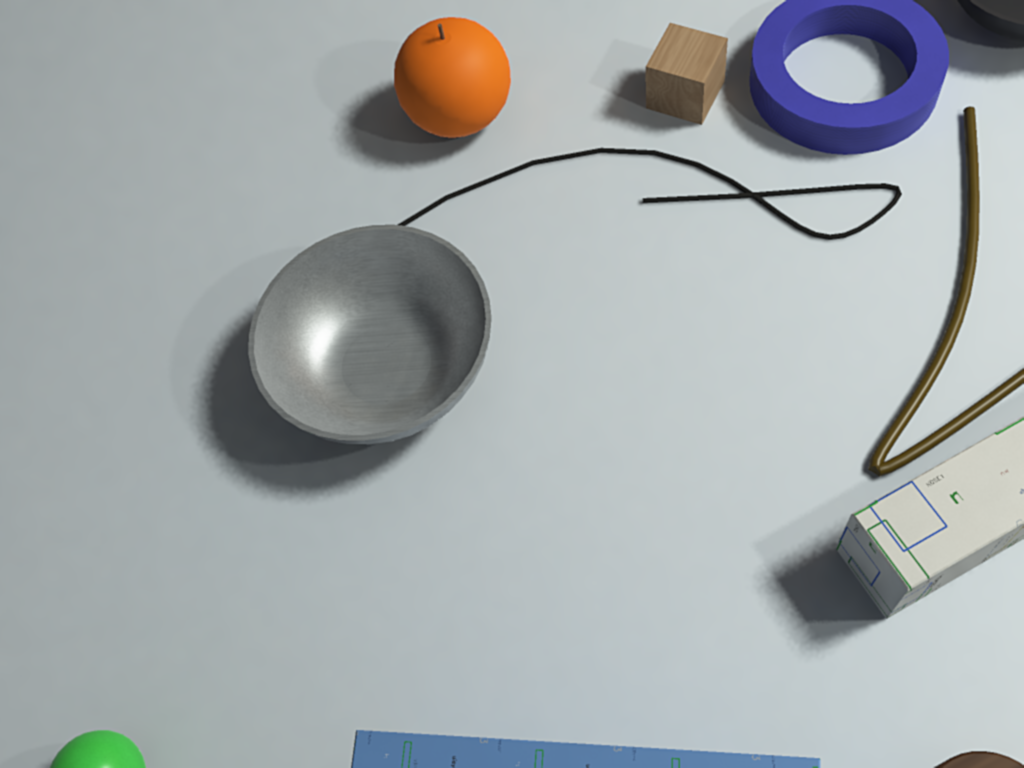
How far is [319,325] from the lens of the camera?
60.1 cm

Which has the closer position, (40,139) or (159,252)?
(159,252)

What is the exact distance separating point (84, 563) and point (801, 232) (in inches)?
16.94

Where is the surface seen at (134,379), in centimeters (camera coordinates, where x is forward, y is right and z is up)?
(61.4, -21.6, 0.3)

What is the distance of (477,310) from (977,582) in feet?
0.921

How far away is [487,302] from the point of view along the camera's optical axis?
0.556 metres

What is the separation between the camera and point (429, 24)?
62.7cm

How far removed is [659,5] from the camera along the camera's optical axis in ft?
2.277

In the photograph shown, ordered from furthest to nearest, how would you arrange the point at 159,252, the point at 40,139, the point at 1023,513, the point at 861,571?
the point at 40,139 → the point at 159,252 → the point at 861,571 → the point at 1023,513

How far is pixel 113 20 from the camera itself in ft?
2.457

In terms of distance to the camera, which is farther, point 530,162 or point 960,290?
point 530,162

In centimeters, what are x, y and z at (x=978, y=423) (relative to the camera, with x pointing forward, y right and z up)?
(54.2, 23.6, -2.0)

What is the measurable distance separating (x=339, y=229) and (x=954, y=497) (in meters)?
0.373

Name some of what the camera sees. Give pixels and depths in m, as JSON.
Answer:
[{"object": "cube", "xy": [686, 73], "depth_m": 0.619}]

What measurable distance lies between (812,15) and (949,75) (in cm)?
8.9

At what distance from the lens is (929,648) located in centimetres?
49.6

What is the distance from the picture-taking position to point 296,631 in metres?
0.535

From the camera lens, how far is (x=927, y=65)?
616mm
